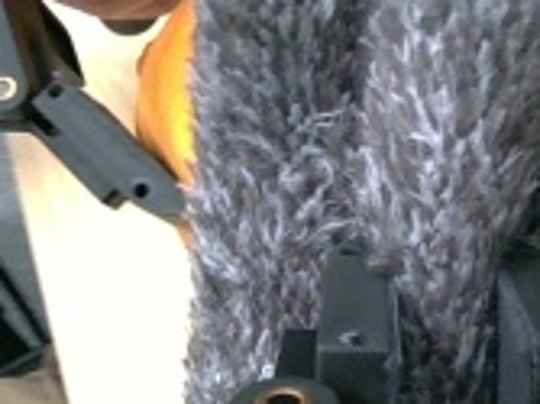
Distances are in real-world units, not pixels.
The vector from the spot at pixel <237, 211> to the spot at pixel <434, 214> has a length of 2.6 centimetres.
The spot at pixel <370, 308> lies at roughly 7.7 centimetres from the camera.
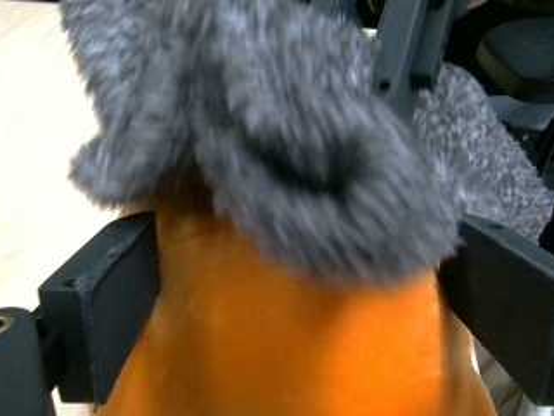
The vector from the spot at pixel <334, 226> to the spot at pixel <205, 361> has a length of 4.2 centimetres.
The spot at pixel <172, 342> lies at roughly 8.4 centimetres from the camera.
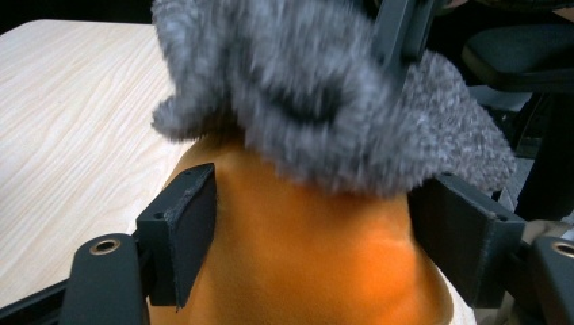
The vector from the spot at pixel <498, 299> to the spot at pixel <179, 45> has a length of 11.2 centimetres.
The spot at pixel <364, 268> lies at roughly 7.7 centimetres from the camera.
